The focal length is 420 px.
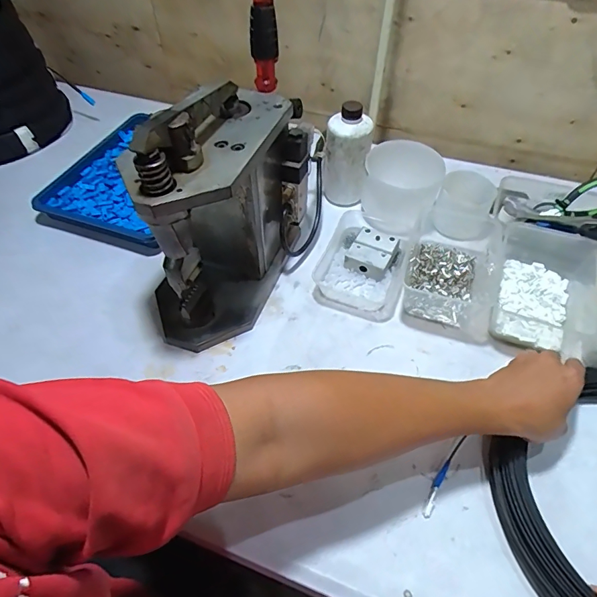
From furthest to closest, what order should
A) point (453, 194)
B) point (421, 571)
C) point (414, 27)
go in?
point (414, 27)
point (453, 194)
point (421, 571)

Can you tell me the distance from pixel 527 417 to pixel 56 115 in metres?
0.876

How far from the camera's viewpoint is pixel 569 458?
1.496 ft

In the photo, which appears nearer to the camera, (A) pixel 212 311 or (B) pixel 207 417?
(B) pixel 207 417

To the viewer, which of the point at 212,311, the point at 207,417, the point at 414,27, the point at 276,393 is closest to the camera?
the point at 207,417

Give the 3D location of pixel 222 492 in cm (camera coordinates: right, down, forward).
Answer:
(-5.2, 13.2, 28.2)

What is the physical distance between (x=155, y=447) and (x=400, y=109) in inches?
33.87

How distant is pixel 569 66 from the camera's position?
2.374 ft

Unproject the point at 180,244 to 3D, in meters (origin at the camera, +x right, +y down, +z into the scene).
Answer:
(-0.126, -0.058, 0.444)

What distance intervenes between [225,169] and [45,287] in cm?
39.1

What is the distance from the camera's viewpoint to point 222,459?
269 mm

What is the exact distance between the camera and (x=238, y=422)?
30.2cm

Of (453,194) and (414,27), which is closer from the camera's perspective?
(453,194)

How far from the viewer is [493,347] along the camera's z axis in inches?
21.77

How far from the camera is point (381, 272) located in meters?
0.613

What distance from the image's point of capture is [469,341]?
56.1cm

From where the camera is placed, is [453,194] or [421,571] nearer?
[421,571]

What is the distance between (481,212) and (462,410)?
396mm

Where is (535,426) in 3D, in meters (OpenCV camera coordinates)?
(0.232, 0.125, 0.406)

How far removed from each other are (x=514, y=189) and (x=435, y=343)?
307 mm

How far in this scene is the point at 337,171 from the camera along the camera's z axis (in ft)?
2.235

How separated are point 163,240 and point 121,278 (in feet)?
0.775

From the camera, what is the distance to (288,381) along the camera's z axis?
1.106ft
